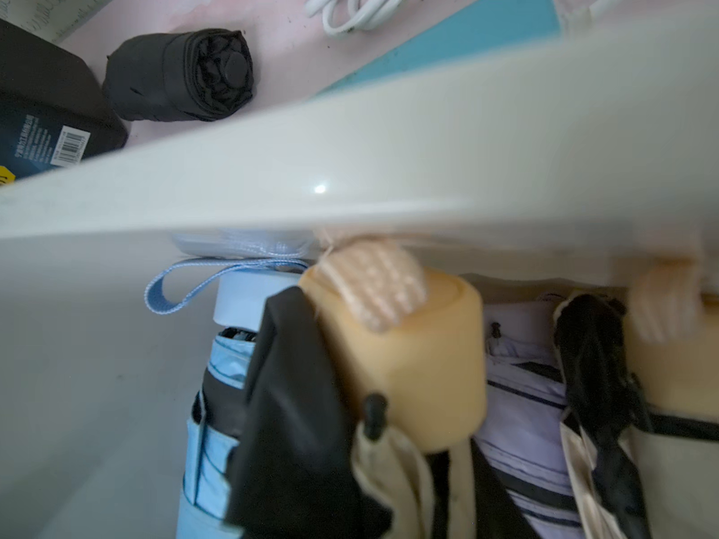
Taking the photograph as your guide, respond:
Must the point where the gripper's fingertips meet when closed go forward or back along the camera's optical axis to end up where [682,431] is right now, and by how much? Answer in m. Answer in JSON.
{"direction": "back", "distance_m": 0.023}

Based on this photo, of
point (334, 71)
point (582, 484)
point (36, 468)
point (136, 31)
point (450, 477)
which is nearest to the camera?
point (450, 477)

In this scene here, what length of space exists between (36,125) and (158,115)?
122 millimetres

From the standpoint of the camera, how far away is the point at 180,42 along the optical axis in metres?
0.21

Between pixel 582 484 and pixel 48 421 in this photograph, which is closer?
pixel 582 484

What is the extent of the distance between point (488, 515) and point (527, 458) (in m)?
0.07

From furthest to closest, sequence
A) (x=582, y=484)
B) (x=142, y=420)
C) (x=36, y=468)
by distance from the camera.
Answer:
(x=142, y=420), (x=36, y=468), (x=582, y=484)

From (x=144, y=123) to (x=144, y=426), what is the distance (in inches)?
11.47

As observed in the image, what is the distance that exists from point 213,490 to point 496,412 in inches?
4.29

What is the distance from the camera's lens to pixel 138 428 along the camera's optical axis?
0.509ft

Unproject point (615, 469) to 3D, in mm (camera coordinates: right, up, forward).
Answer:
(78, -57, 86)

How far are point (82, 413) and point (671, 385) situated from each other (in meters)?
0.21

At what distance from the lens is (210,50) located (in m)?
0.21

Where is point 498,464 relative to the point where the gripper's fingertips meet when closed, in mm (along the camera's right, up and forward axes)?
(46, -22, 19)

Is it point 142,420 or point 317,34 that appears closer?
point 142,420

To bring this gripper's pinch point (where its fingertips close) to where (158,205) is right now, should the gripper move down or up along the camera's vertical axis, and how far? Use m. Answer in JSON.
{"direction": "up", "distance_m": 0.057}

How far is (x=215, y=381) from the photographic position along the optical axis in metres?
0.12

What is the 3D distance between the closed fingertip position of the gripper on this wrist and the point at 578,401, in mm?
67

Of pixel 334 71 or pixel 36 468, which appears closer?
pixel 36 468

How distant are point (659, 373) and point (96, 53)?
55.6 centimetres

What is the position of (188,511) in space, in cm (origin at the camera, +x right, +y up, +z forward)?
(-6.3, -8.4, 12.0)

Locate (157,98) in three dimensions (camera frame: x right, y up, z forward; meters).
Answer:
(-0.149, 0.119, 0.236)

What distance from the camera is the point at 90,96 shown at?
0.33 m

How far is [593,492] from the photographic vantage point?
9.8 cm

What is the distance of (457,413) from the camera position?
0.195 feet

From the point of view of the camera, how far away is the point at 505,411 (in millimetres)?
116

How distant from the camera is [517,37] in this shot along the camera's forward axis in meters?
0.12
